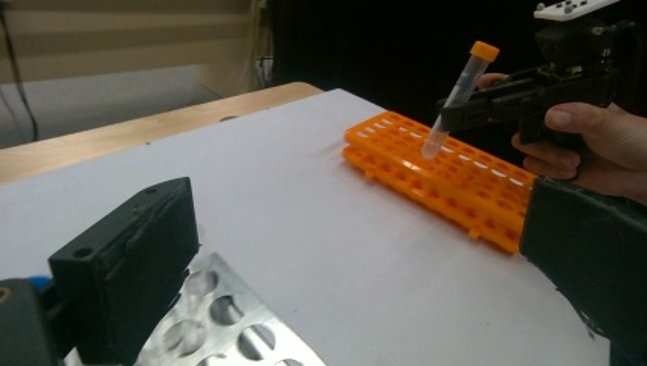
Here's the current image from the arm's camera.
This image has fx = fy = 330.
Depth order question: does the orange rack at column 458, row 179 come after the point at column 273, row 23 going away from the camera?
no

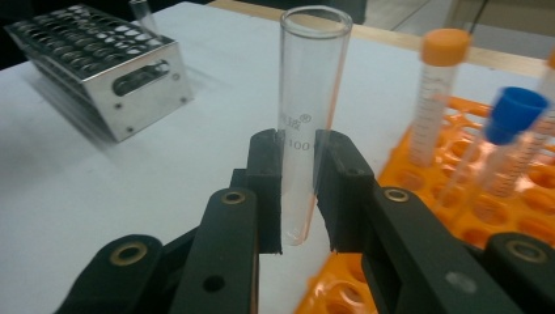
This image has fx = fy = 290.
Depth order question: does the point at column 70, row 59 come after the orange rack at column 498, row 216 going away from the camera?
yes

